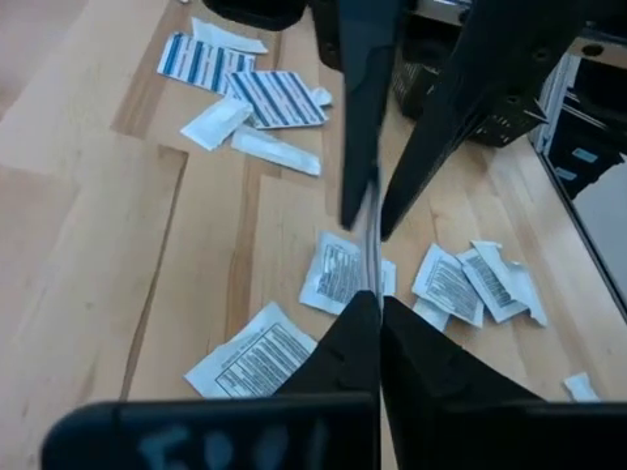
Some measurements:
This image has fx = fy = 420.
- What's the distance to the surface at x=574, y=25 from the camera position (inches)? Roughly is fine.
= 5
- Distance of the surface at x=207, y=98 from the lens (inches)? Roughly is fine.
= 11
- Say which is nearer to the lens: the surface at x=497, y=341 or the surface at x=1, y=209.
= surface at x=1, y=209
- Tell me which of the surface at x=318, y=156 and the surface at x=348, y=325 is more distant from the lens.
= surface at x=318, y=156
